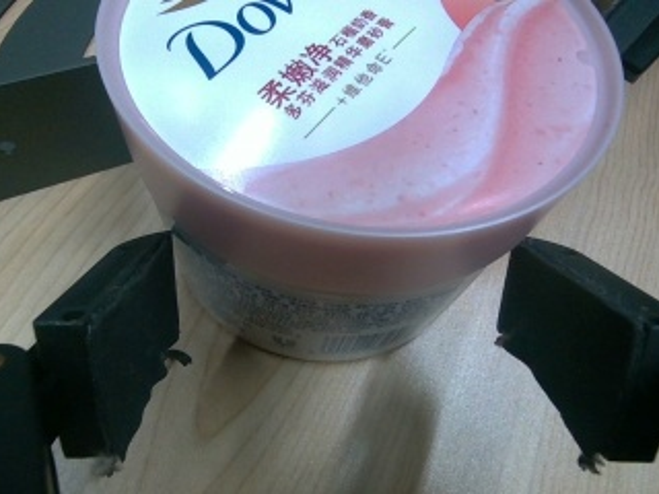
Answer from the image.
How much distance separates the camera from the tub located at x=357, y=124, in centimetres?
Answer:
7.6cm
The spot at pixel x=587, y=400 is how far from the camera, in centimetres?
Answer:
7.2cm
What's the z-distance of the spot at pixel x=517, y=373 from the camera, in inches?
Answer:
5.1in
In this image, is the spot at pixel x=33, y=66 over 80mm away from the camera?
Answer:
yes
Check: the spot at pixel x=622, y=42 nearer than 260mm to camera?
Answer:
yes
